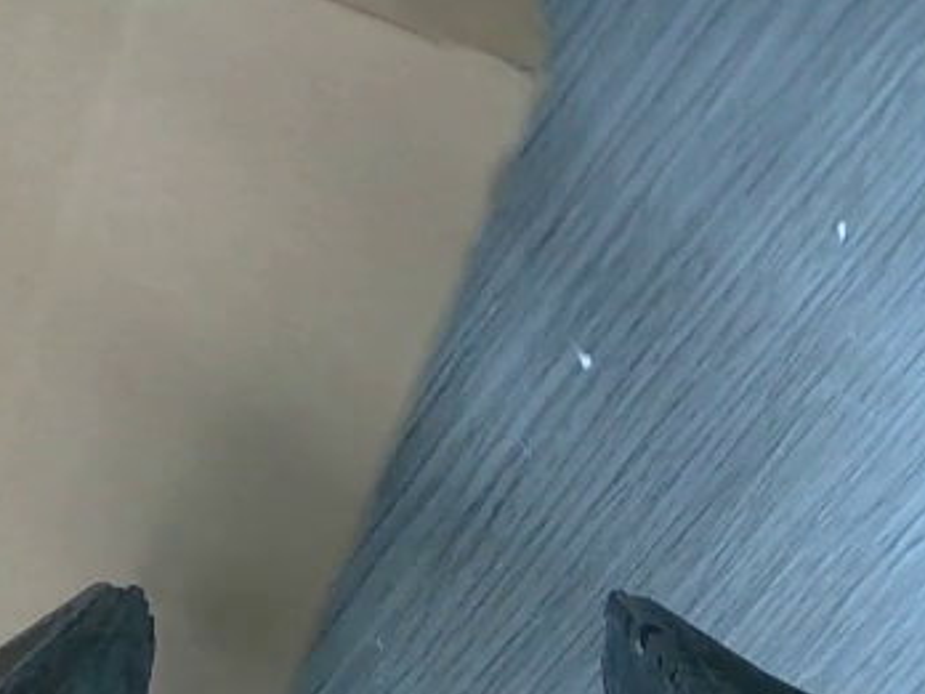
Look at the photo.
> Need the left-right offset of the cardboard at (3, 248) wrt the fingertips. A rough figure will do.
left: 8 cm
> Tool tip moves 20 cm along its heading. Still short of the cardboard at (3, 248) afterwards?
no
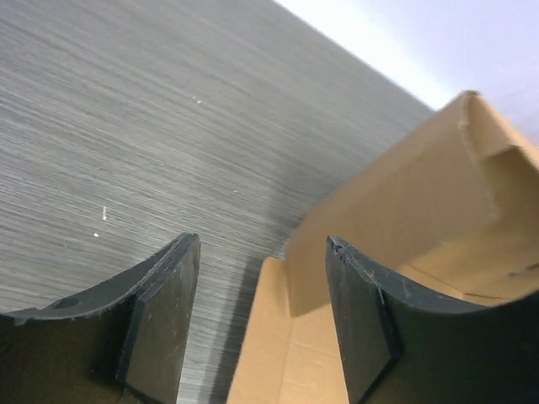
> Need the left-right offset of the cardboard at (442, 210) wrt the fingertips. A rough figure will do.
right: 10 cm
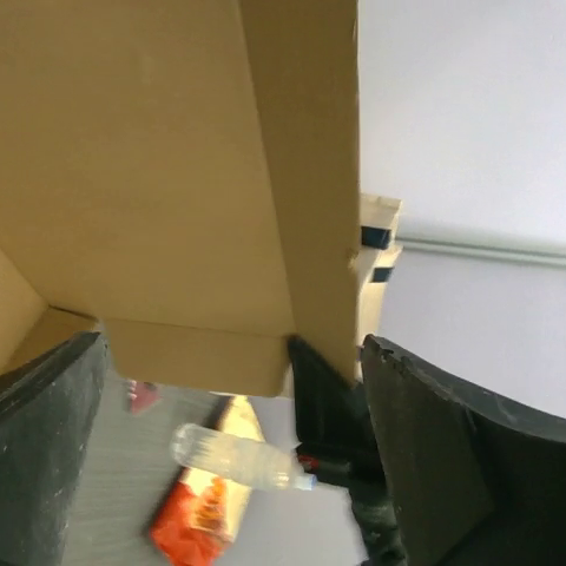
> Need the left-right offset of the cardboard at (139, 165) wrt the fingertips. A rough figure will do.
left: 5 cm
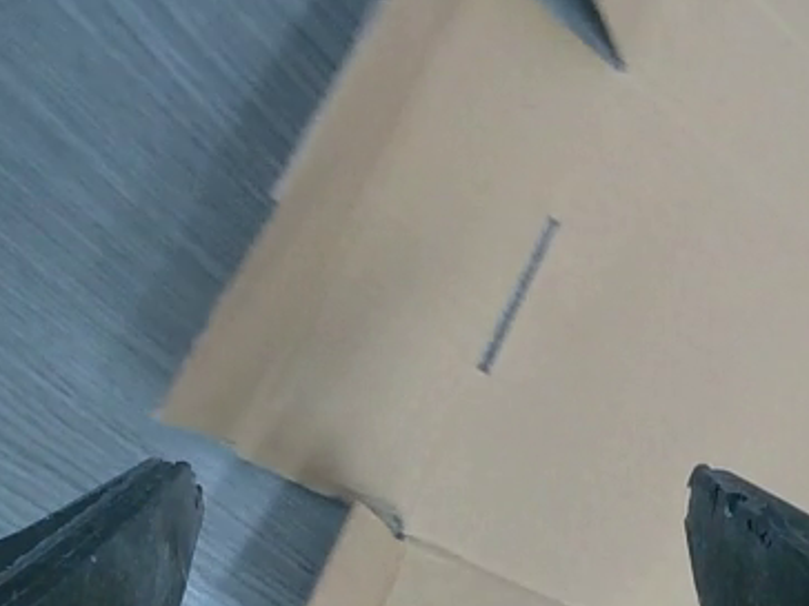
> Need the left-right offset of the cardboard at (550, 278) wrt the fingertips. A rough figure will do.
right: 4 cm
